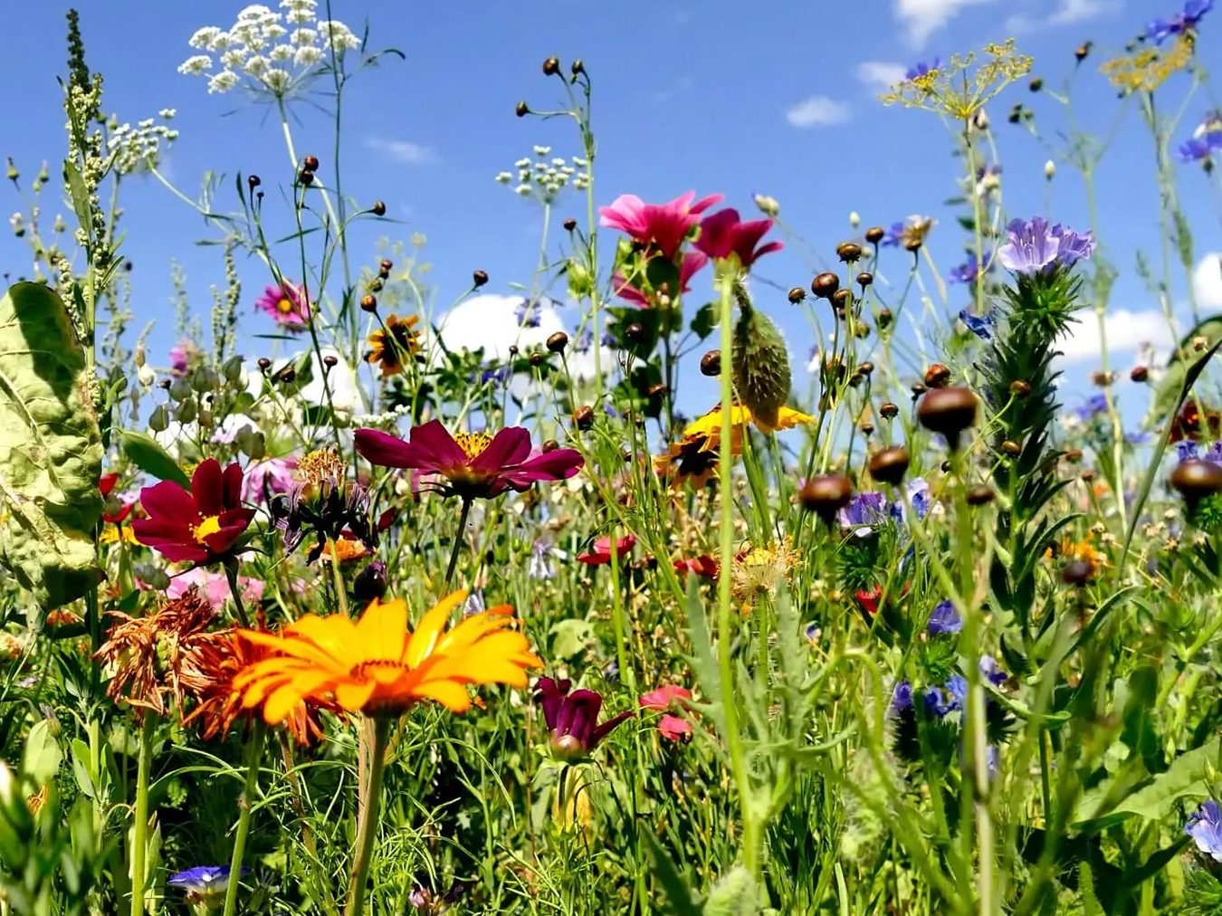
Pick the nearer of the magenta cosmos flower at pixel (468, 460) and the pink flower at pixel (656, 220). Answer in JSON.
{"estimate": "magenta cosmos flower"}
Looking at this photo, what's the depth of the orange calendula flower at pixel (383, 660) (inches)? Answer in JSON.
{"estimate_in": 12.9}
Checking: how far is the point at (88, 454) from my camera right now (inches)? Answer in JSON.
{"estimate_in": 17.2}
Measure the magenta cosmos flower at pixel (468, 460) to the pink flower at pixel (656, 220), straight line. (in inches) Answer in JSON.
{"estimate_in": 6.2}
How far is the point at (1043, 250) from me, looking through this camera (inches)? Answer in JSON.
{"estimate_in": 17.2}
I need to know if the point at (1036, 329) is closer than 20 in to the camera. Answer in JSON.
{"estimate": true}
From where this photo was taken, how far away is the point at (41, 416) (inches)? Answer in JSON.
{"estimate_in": 17.0}
